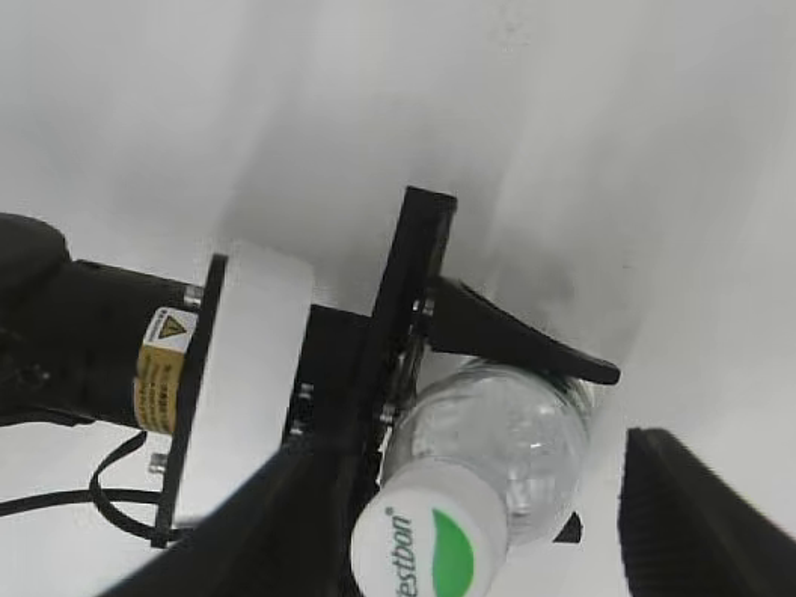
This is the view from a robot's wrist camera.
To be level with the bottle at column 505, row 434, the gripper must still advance eight centimetres.
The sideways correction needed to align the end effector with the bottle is one centimetre to the right.
